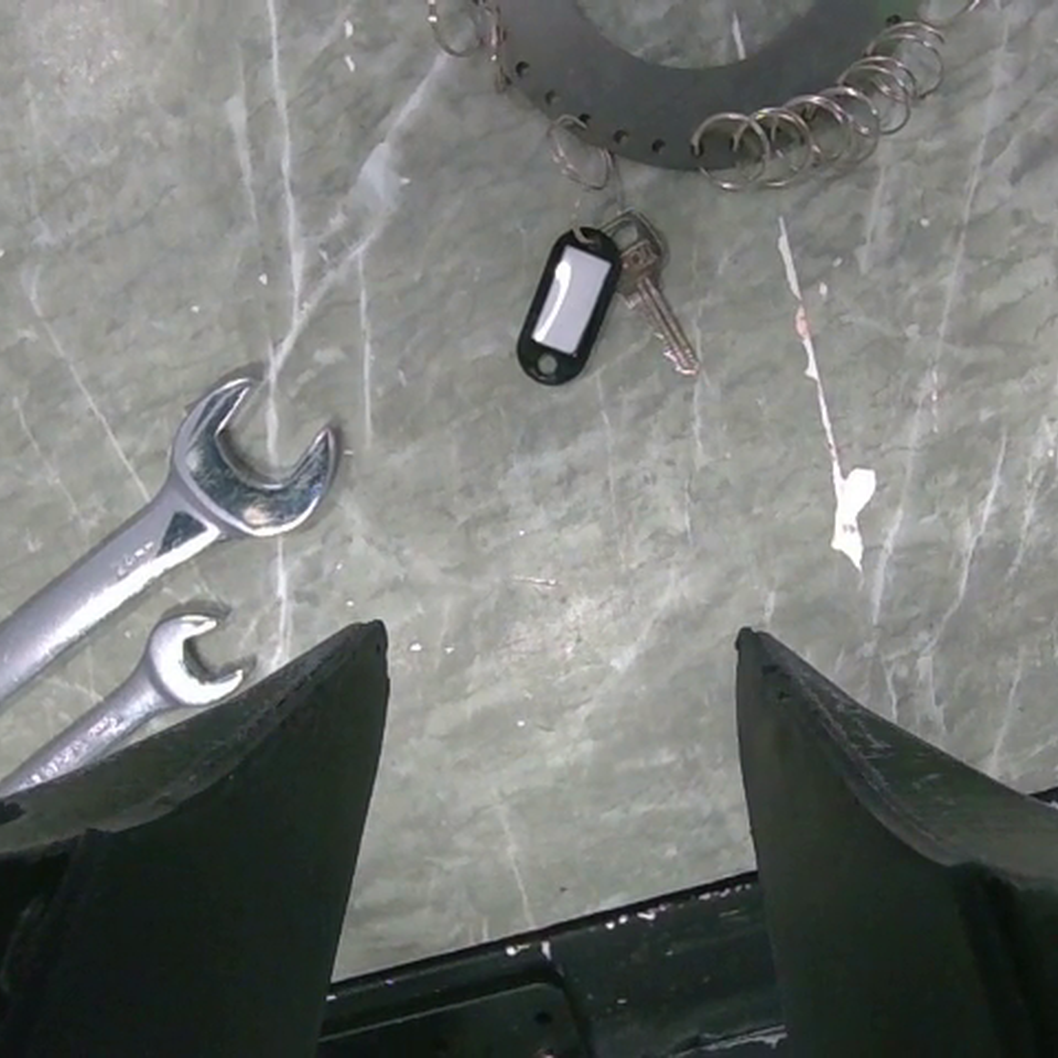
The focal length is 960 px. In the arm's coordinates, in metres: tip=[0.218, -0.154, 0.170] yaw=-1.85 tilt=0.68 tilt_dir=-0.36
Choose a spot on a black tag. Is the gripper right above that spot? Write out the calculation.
Black tag: pixel (576, 287)
Spot straight below the gripper: (545, 486)
Offset right in the picture ≈ 0.008 m
Offset up in the picture ≈ 0.062 m
Picture right, in the arm's axes = (cos(yaw), sin(yaw)) = (cos(-1.85), sin(-1.85)) = (-0.276, -0.961)
Picture up, in the arm's axes = (-sin(yaw), cos(yaw)) = (0.961, -0.276)
Move = offset right · picture right + offset up · picture up = 0.008 · (-0.276, -0.961) + 0.062 · (0.961, -0.276) = (0.057, -0.025) m
Target = tip + move = (0.218, -0.154) + (0.057, -0.025) = (0.275, -0.179) m
Length of the move = √(0.057² + (-0.025)²) = 0.062 m
Lined up (within 0.02 m)? 0.062 ≥ 0.02, so no
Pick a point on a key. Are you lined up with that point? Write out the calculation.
Key: pixel (642, 243)
Spot straight below the gripper: (545, 486)
Offset right in the picture ≈ 0.029 m
Offset up in the picture ≈ 0.075 m
Picture right, in the arm's axes = (cos(yaw), sin(yaw)) = (cos(-1.85), sin(-1.85)) = (-0.276, -0.961)
Picture up, in the arm's axes = (-sin(yaw), cos(yaw)) = (0.961, -0.276)
Move = offset right · picture right + offset up · picture up = 0.029 · (-0.276, -0.961) + 0.075 · (0.961, -0.276) = (0.064, -0.049) m
Target = tip + move = (0.218, -0.154) + (0.064, -0.049) = (0.282, -0.203) m
Length of the move = √(0.064² + (-0.049)²) = 0.081 m
Lined up (within 0.02 m)? 0.081 ≥ 0.02, so no
